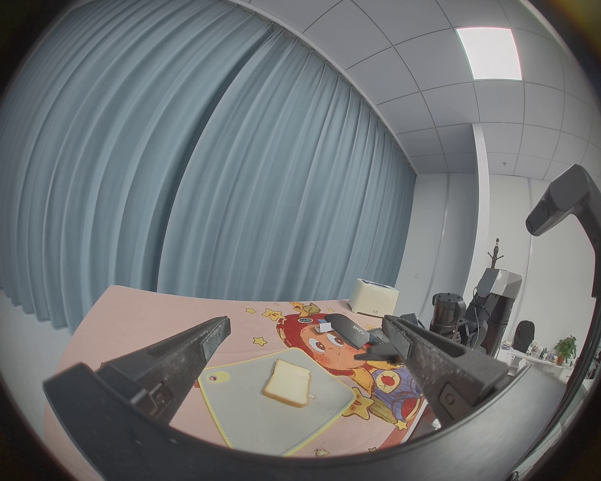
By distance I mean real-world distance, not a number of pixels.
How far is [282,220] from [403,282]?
2.533 m

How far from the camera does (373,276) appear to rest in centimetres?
206.0

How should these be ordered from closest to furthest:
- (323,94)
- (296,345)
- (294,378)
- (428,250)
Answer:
1. (294,378)
2. (296,345)
3. (323,94)
4. (428,250)

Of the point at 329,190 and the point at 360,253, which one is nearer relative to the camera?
the point at 329,190

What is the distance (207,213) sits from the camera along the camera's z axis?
0.848 m

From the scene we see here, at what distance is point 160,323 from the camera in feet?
0.920

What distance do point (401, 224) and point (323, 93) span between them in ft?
7.172

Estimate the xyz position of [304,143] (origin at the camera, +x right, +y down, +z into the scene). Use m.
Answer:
(0.031, -0.768, 1.200)

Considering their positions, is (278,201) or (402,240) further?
(402,240)

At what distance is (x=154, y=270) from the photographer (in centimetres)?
70.3

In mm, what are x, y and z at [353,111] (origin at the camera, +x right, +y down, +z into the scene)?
(576, -1386, 1446)

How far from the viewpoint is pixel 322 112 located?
1.243 metres

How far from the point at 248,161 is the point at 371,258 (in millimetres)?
1745

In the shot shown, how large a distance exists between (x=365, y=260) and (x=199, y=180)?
1.833 meters

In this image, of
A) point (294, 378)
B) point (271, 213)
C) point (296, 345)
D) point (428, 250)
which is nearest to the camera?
point (294, 378)

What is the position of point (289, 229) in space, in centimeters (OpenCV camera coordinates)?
(-8.5, -6.9, 120.6)

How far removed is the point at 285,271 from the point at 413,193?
9.307 feet

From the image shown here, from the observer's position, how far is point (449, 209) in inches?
84.74

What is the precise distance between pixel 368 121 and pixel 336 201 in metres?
1.184

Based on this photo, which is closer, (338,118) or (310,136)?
(310,136)

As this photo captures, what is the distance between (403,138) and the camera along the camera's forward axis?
1950mm

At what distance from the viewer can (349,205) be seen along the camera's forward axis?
1575 mm

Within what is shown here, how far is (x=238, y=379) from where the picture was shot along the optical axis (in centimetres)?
22.9
